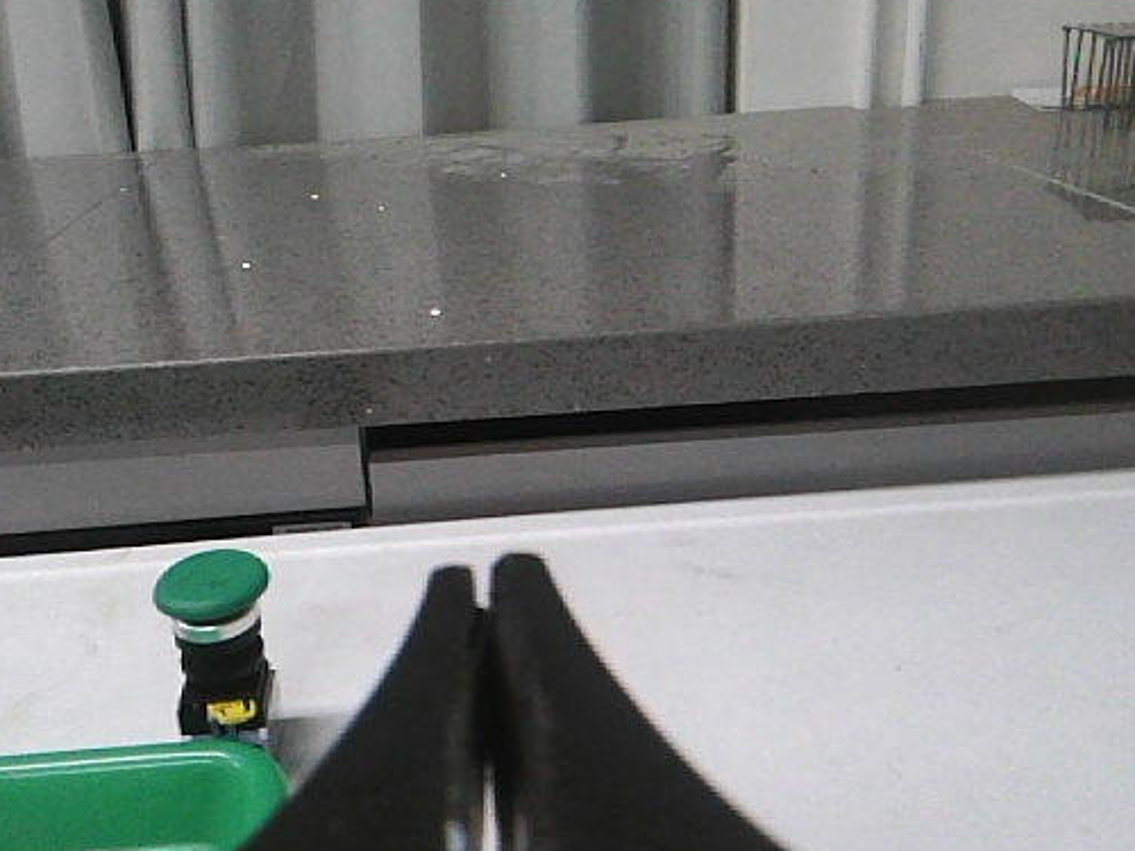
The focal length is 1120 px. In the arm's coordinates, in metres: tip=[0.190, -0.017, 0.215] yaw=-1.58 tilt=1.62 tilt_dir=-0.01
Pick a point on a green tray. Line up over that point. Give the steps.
Green tray: pixel (116, 829)
Going straight down, the gripper lands: below the image
Error right in the image ≈ -0.137 m
Error up in the image ≈ 0.203 m
Image right, in the arm's axes = (cos(yaw), sin(yaw)) = (cos(-1.58), sin(-1.58)) = (-0.009, -1.000)
Image up, in the arm's axes = (-sin(yaw), cos(yaw)) = (1.000, -0.009)
Move = error right × image right + error up × image up = -0.137 × (-0.009, -1.000) + 0.203 × (1.000, -0.009) = (0.204, 0.135) m
New position = tip + move = (0.190, -0.017) + (0.204, 0.135) = (0.394, 0.118) m
Length of the move = √(0.204² + 0.135²) = 0.245 m
Lined up already (within 0.02 m)? 0.245 ≥ 0.02, so no
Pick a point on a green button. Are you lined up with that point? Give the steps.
Green button: pixel (214, 586)
Going straight down, the gripper lands: below the image
Error right in the image ≈ -0.103 m
Error up in the image ≈ 0.234 m
Image right, in the arm's axes = (cos(yaw), sin(yaw)) = (cos(-1.58), sin(-1.58)) = (-0.009, -1.000)
Image up, in the arm's axes = (-sin(yaw), cos(yaw)) = (1.000, -0.009)
Move = error right × image right + error up × image up = -0.103 × (-0.009, -1.000) + 0.234 × (1.000, -0.009) = (0.235, 0.101) m
New position = tip + move = (0.190, -0.017) + (0.235, 0.101) = (0.425, 0.084) m
Length of the move = √(0.235² + 0.101²) = 0.256 m
Lined up (within 0.02 m)? 0.256 ≥ 0.02, so no
